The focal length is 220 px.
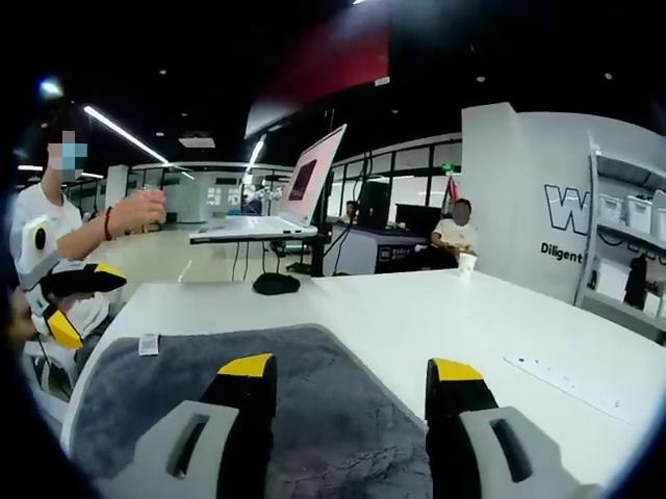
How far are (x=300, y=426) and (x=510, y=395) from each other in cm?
24.1

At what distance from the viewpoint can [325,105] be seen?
41.5 cm

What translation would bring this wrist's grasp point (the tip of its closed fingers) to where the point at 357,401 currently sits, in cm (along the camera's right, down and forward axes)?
(0.1, 7.9, 5.1)

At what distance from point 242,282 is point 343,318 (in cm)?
25.8

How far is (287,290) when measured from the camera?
0.444 metres

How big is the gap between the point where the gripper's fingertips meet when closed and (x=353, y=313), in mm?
264

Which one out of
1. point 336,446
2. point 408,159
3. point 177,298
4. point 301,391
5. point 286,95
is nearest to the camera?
point 336,446

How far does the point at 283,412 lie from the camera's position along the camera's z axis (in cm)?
15.5

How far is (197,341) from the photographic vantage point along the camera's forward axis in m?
0.221

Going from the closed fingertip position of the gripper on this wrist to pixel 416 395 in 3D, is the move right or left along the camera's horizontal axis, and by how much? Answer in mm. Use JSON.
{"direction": "right", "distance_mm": 66}

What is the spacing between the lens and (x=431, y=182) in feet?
11.391

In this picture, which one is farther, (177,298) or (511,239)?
(511,239)

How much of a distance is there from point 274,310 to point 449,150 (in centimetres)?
382.2

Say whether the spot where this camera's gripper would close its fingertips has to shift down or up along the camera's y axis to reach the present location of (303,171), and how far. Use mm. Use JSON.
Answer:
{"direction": "up", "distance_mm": 319}

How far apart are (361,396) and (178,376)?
7.54 inches

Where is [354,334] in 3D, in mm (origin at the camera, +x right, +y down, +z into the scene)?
(14, 111, 319)

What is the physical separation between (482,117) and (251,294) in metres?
3.022

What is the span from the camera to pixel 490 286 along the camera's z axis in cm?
65.5

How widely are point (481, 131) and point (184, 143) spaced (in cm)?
595.8

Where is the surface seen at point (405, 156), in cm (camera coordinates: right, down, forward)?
(120.0, -207.0, 390.5)

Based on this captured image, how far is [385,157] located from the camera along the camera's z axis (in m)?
4.366

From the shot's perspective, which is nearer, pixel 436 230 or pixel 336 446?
pixel 336 446

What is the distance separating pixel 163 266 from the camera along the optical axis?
2584mm

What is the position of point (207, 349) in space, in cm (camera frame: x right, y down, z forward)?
(-16.5, 10.8, 21.2)

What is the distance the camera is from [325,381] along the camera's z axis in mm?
205

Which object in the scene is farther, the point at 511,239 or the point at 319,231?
the point at 511,239

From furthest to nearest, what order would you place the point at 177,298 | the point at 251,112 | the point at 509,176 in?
the point at 509,176 → the point at 251,112 → the point at 177,298
